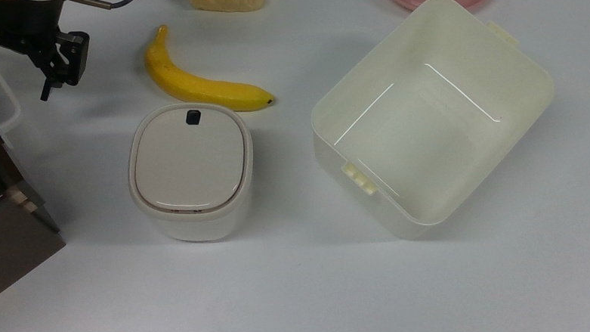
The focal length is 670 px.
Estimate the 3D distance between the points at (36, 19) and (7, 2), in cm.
3.2
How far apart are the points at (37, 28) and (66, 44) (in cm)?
4.8
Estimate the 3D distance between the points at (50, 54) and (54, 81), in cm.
3.2
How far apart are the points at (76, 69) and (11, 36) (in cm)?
7.2
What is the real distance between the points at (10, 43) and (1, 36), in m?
0.018
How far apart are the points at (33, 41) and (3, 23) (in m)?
0.052
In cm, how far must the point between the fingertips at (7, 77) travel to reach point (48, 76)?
6.3
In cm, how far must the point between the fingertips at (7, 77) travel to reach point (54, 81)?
6.6
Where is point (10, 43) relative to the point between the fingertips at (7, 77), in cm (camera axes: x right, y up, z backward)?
2.8, 3.5, 5.5
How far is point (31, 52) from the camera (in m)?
0.704
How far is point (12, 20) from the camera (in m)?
0.649
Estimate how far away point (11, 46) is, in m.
0.711
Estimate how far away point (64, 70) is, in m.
0.739
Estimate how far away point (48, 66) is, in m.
0.721
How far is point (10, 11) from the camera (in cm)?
64.1
